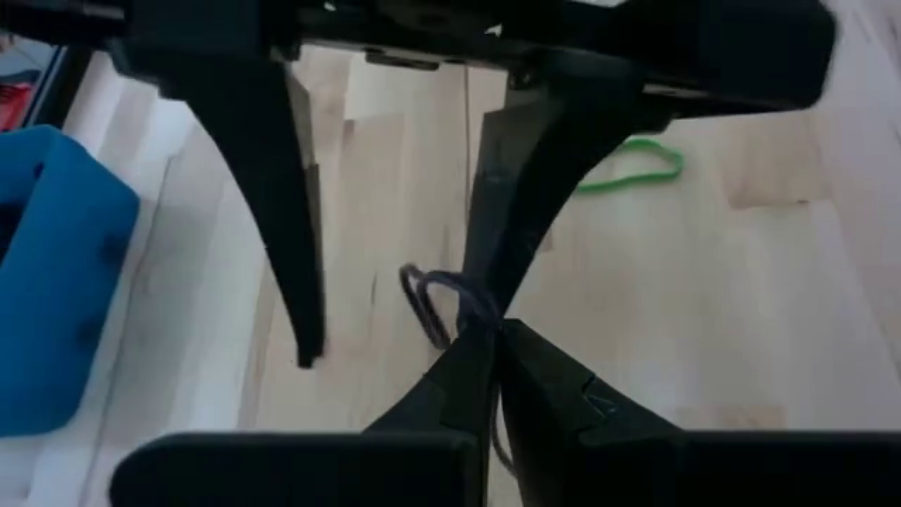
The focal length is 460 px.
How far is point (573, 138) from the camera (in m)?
0.100
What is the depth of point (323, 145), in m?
0.306
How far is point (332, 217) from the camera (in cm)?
28.1
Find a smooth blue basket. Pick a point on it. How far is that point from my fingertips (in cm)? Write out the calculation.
Where the fingertips would meet: pixel (496, 337), depth ≈ 11.0 cm
Smooth blue basket: pixel (61, 265), depth ≈ 26.8 cm
Forward = object depth - fingertip depth = 26.8 - 11.0 = 15.8 cm
Right of the fingertips ≈ -24.4 cm
Down from the fingertips ≈ -1.5 cm
Total distance = √(forward² + right² + down²) = √(15.8² + (-24.4)² + (-1.5)²) = 29.1 cm
